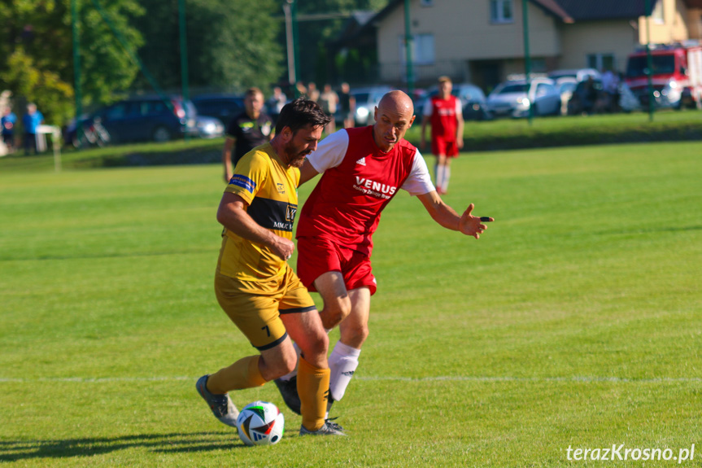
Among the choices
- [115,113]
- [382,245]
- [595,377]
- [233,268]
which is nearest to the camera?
[233,268]

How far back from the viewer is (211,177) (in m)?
24.2

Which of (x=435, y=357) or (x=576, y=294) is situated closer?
(x=435, y=357)

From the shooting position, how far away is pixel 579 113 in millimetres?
36906

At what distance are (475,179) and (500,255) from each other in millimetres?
8841

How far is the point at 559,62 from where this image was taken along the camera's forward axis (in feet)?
171

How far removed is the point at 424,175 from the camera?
19.1 ft

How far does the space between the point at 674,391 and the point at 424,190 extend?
78.2 inches

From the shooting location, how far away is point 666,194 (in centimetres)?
1484

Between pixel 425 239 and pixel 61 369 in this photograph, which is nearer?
pixel 61 369

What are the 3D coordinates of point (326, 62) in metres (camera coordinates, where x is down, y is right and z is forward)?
(-11.22, -1.59, 57.94)

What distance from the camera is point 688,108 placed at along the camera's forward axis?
31.9 meters

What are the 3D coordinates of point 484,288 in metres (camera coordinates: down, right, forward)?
(0.56, 1.37, 9.07)

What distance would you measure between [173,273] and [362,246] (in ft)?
18.3

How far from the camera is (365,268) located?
5.62m

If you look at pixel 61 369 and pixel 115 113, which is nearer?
pixel 61 369

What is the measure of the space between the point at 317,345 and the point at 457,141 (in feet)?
42.9

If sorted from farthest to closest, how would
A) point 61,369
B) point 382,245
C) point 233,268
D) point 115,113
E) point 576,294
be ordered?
point 115,113, point 382,245, point 576,294, point 61,369, point 233,268

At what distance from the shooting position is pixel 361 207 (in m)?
5.61

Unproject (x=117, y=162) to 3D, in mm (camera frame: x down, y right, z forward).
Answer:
(-2578, -8407, 31922)

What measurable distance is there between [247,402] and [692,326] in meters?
3.56

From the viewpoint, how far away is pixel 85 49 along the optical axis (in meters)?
35.8

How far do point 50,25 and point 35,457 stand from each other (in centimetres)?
3436
